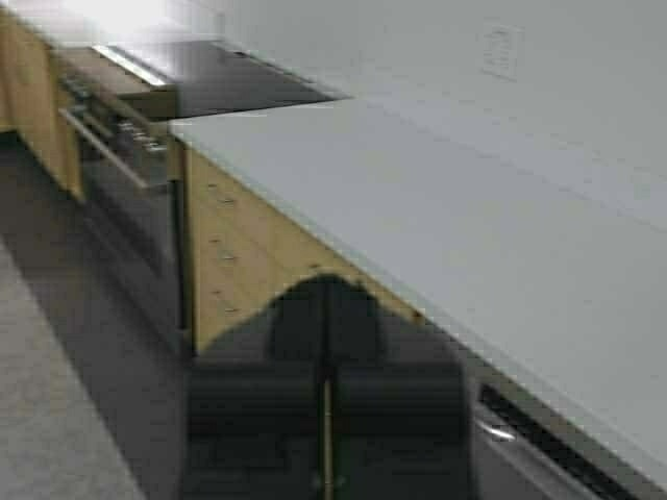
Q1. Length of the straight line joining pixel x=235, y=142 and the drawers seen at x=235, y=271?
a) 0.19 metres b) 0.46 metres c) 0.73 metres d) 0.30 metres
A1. d)

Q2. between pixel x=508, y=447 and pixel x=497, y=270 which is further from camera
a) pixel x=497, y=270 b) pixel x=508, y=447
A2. a)

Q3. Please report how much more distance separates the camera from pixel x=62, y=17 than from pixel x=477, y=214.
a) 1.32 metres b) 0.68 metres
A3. a)

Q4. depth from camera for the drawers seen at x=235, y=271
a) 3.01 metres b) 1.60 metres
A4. b)

